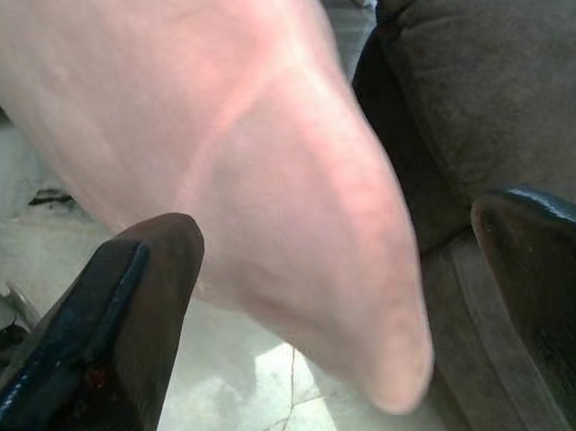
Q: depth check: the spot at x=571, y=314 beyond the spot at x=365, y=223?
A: nope
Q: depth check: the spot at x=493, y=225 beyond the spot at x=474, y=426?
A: nope
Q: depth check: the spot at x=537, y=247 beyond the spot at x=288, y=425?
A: nope
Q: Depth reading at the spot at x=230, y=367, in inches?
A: 27.5 in
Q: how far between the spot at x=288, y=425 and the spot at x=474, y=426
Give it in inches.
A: 12.0 in
